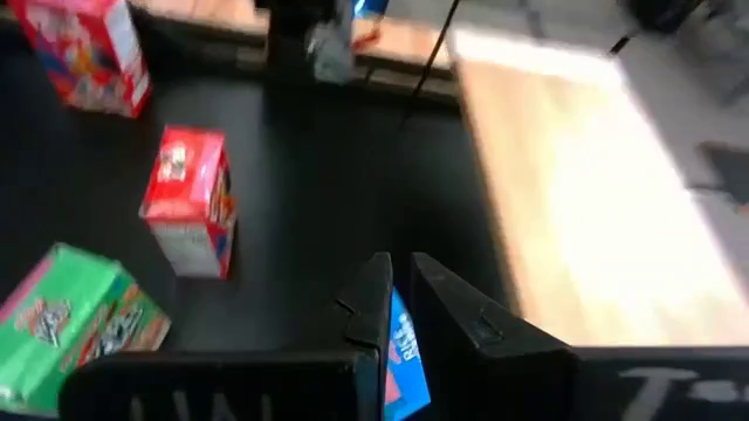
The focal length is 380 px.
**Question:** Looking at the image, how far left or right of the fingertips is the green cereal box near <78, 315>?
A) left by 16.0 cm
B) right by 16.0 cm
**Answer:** A)

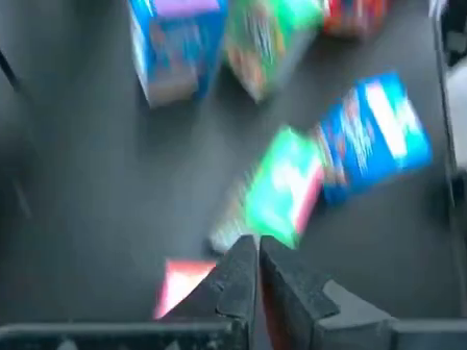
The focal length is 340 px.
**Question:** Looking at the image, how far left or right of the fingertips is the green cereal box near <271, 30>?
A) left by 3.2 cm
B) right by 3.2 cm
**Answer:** B)

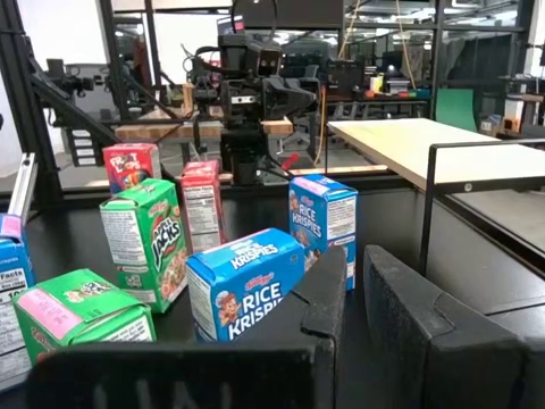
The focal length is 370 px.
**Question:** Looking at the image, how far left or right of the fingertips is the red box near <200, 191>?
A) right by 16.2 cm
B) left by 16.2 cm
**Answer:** B)

